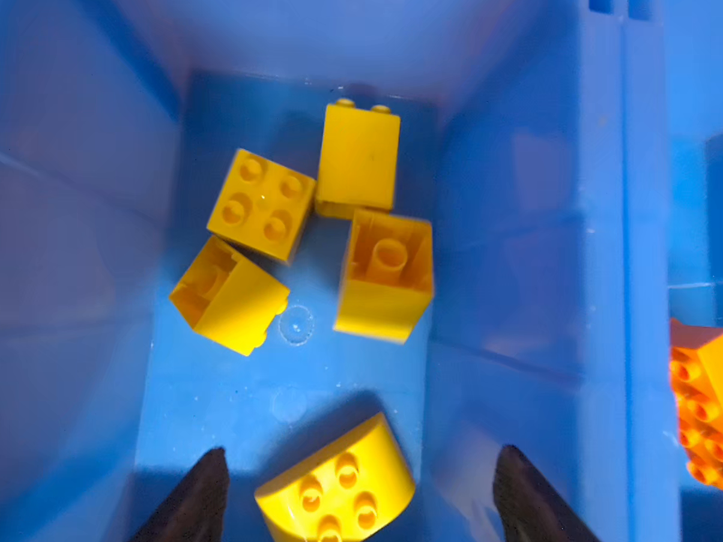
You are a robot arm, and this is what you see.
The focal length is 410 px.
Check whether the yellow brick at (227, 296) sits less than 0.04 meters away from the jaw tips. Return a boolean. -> false
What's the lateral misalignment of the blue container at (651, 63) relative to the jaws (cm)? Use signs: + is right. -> 7.3
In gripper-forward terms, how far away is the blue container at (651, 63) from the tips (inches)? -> 1.8
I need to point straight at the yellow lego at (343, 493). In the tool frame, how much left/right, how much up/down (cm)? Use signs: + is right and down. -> [-0.6, 6.9]
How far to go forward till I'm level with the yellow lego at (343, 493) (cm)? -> 4.1
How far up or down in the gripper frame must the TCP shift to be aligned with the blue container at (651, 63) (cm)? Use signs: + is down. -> -7.9
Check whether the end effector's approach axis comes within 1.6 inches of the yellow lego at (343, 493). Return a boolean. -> false
